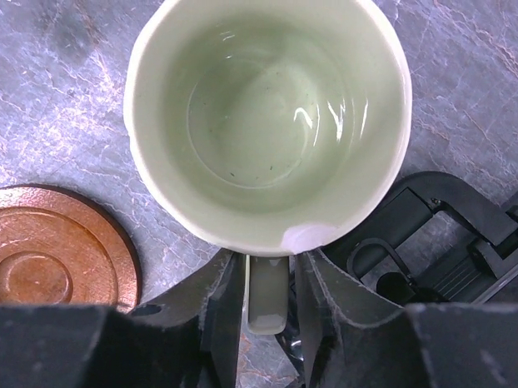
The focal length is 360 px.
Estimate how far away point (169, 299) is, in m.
0.081
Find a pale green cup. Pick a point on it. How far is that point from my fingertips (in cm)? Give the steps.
Where the fingertips would meet: at (270, 241), depth ≈ 15.0 cm
Pale green cup: at (266, 101), depth ≈ 14.3 cm
Forward = object depth − fingertip depth = 14.3 − 15.0 = -0.7 cm
Right of the fingertips ≈ -0.1 cm
Down from the fingertips ≈ -5.6 cm
Distance = √(forward² + right² + down²) = √((-0.7)² + (-0.1)² + (-5.6)²) = 5.6 cm
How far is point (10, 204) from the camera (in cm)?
18.4
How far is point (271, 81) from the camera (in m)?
0.140
